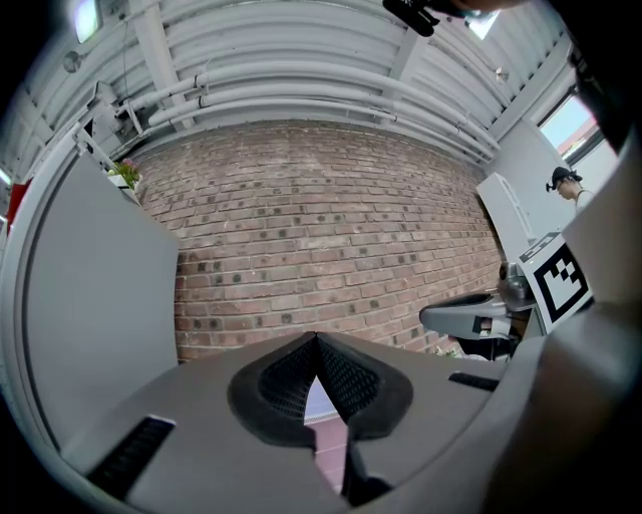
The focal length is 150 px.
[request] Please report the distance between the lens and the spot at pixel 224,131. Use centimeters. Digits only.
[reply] 84.5
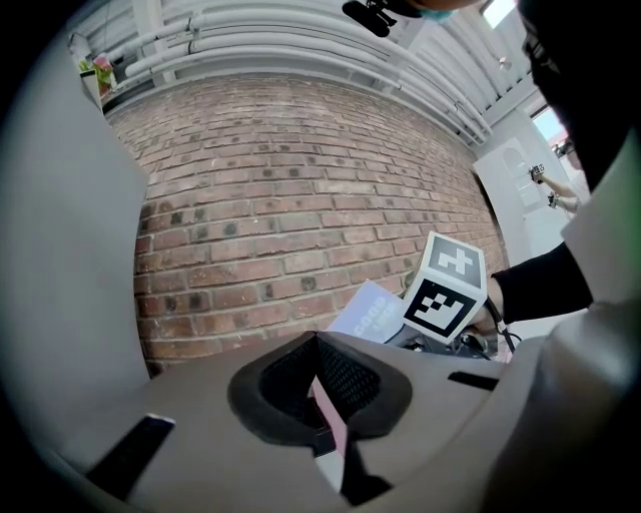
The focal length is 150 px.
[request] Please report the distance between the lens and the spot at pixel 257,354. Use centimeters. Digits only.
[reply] 6.6
